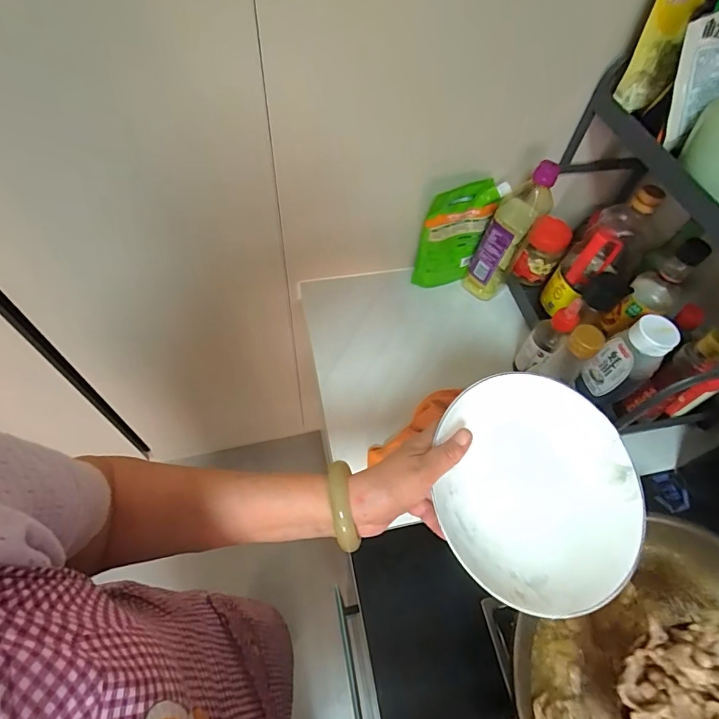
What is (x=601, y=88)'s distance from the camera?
0.585m

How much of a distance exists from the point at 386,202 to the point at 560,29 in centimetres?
28.9

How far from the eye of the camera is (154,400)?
2.906ft

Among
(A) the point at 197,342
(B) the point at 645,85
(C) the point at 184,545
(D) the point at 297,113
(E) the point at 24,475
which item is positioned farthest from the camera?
(A) the point at 197,342

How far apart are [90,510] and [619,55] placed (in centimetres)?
75.8

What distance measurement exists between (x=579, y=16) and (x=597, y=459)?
0.478 meters

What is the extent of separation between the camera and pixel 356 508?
0.334m

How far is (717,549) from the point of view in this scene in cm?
43.0

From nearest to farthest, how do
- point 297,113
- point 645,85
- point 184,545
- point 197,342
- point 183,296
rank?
point 184,545, point 297,113, point 645,85, point 183,296, point 197,342

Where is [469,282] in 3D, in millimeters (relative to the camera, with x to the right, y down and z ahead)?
(194, -136, 763)

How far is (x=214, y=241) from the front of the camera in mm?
631

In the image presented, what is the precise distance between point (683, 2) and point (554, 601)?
2.150ft

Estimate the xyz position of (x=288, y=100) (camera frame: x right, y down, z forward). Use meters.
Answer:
(-0.063, -0.232, 0.382)

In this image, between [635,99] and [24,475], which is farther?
[635,99]

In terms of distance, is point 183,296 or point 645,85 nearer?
point 645,85

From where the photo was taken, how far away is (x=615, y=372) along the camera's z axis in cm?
62.0

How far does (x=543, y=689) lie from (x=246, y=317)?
0.663m

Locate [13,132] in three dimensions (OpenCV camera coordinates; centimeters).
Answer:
(-32.8, -21.6, 40.6)

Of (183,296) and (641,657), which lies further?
(183,296)

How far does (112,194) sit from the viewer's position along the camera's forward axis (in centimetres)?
51.1

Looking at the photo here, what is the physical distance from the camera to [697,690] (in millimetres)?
357

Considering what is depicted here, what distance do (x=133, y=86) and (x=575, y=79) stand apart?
20.91 inches

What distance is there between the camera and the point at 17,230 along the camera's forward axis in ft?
1.834
